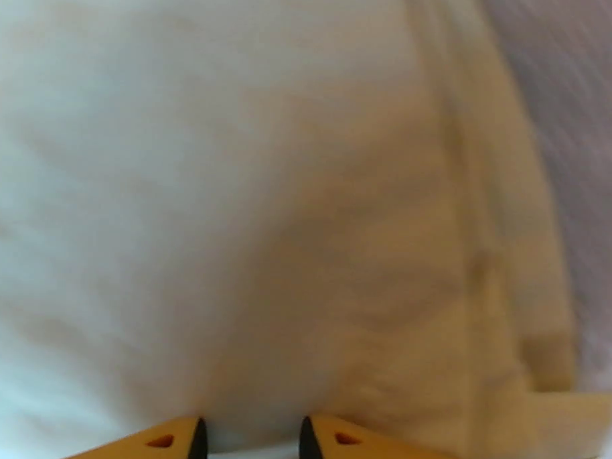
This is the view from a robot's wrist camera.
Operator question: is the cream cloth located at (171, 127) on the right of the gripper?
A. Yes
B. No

B.

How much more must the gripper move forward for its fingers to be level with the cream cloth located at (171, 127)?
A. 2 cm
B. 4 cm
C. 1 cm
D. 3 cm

B.

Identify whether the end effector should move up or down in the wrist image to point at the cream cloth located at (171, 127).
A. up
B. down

A.

